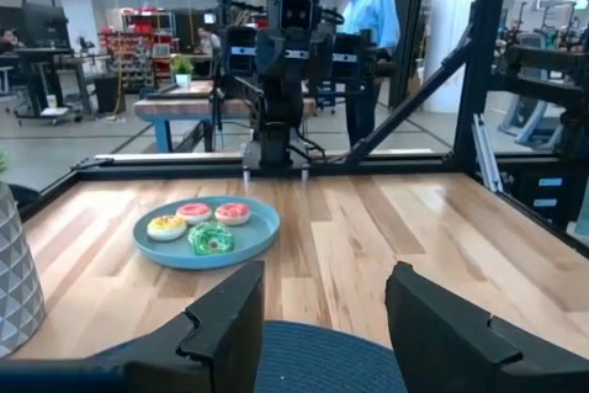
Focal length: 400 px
**How far to the side of the end effector does the green mini donut lie? Roughly is fine. Use a full sentence.**
Taken left-right from the claw, the green mini donut is located 114 mm to the left.

**Along the tool's pointing axis, how far past the tip is the green mini donut? Roughly is fine. Use a full sentence.**
The approach depth from the fingertips to the green mini donut is about 352 mm.

